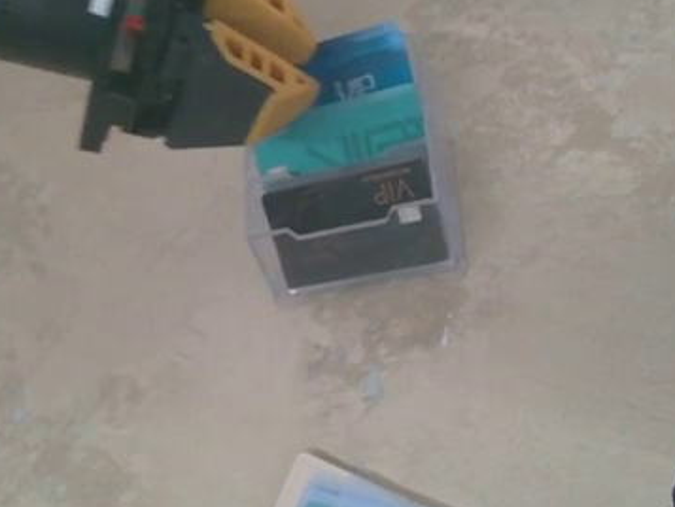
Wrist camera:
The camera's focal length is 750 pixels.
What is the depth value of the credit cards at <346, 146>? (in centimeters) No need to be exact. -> 40 centimeters
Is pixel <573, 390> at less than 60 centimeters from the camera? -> Yes
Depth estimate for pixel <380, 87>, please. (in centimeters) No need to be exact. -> 40 centimeters
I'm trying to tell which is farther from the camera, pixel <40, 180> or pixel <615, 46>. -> Pixel <40, 180>
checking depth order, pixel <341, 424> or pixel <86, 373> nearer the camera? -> Pixel <341, 424>
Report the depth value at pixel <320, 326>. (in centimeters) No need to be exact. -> 40 centimeters
